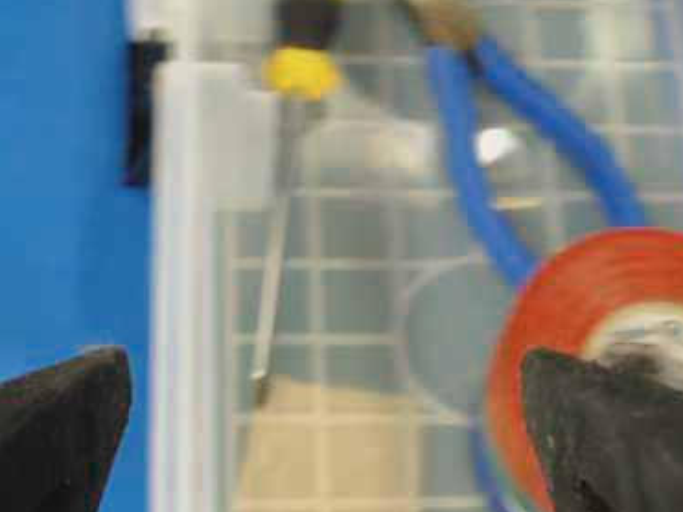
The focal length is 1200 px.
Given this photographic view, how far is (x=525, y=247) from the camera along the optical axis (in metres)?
0.37

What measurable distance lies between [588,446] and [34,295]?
0.816 feet

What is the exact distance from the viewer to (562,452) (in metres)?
0.14

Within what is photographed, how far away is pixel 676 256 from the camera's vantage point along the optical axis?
27.8cm

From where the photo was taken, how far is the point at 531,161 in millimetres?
380

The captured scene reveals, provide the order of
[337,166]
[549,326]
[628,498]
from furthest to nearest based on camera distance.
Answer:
[337,166], [549,326], [628,498]

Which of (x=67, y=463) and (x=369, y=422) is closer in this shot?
(x=67, y=463)

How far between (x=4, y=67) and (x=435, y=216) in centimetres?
14.4

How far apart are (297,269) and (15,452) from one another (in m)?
0.24

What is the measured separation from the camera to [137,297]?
351 mm

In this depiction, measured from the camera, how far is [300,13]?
38.1 cm

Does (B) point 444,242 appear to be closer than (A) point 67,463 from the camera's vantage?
No

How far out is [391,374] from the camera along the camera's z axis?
34.5cm

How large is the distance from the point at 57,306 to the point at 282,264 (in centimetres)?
6.7

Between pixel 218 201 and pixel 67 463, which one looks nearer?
pixel 67 463

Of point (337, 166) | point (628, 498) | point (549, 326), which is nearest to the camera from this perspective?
point (628, 498)

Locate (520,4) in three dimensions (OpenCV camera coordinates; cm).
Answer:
(6.0, -8.4, 40.6)

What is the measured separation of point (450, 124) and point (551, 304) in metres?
0.12

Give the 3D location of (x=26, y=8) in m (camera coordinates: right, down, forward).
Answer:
(-0.102, -0.080, 0.392)

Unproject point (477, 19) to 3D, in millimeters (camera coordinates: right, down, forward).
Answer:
(44, -77, 394)

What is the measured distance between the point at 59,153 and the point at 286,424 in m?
0.11

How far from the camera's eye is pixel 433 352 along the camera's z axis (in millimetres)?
349

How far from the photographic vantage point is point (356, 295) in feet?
1.17
